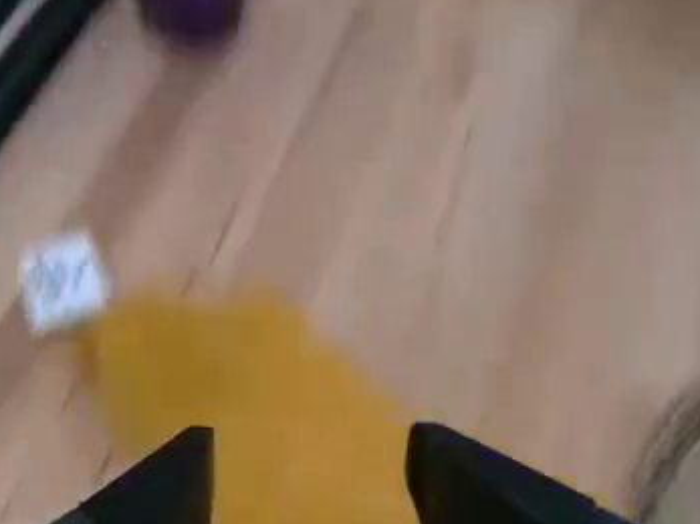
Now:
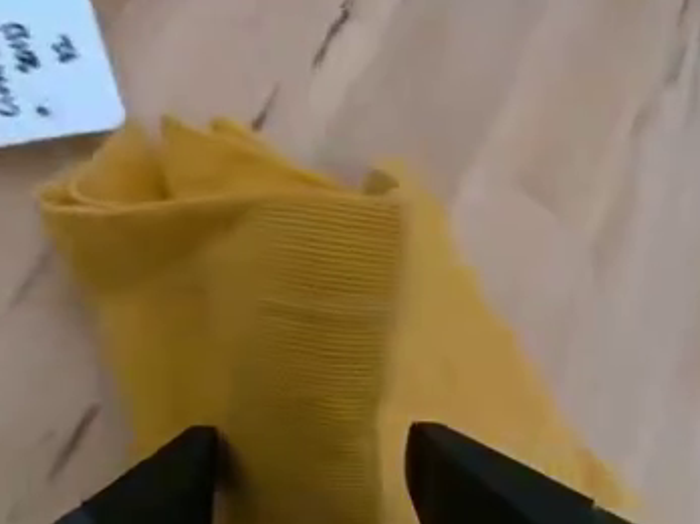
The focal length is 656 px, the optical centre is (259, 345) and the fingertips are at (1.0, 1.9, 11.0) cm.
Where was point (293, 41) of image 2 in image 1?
[207, 225]
